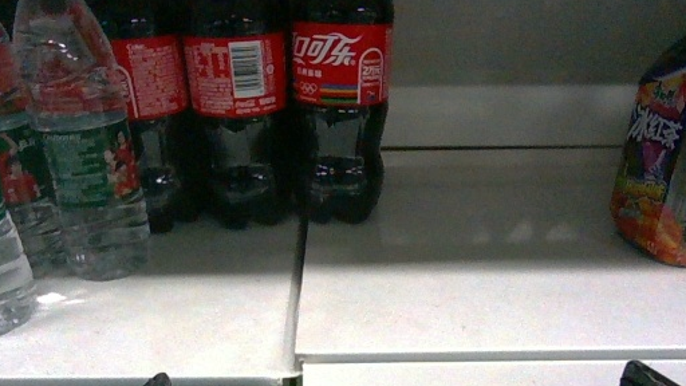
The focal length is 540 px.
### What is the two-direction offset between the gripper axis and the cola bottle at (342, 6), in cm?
1.5 cm to the left, 3.7 cm up

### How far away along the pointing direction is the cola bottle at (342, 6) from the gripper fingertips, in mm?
358 mm

